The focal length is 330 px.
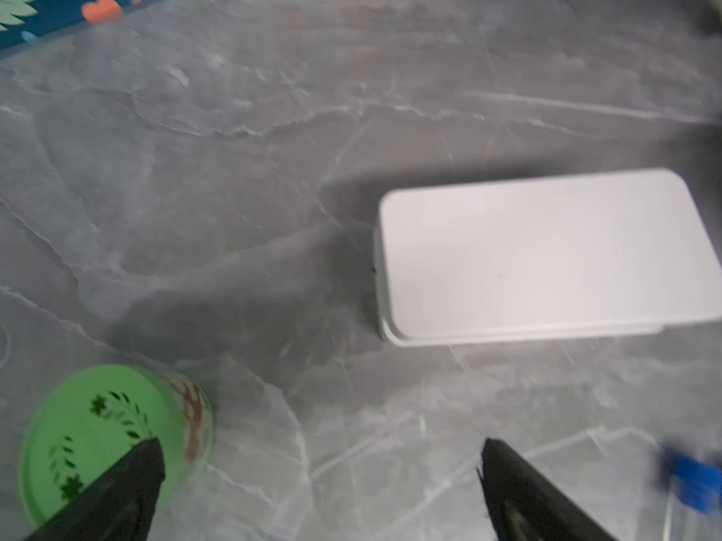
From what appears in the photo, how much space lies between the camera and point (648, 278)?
153mm

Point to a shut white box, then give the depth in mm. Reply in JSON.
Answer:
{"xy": [545, 254], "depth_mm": 154}

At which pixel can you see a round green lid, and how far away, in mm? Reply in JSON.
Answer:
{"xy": [96, 433], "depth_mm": 131}

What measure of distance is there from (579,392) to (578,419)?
1.3 cm

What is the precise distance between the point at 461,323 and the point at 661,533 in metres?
0.14

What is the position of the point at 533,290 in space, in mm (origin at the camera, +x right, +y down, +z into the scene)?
(72, 8, 149)

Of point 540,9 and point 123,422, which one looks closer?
point 123,422

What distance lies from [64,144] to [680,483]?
42.7cm

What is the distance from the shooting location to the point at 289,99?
24.0cm

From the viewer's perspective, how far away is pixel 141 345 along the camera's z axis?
0.19 meters

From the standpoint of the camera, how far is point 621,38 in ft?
0.84

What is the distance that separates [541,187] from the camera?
6.45 inches

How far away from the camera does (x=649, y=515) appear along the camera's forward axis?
0.583 ft

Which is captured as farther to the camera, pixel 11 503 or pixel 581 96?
pixel 581 96

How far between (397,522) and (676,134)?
283 millimetres

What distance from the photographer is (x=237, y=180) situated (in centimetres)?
22.2

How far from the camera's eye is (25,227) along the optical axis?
0.21 meters

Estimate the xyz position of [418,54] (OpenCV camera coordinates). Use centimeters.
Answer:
(4.1, -15.2, 25.2)

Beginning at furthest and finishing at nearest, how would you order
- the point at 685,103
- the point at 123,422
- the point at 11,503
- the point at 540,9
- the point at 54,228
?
the point at 540,9
the point at 685,103
the point at 54,228
the point at 11,503
the point at 123,422
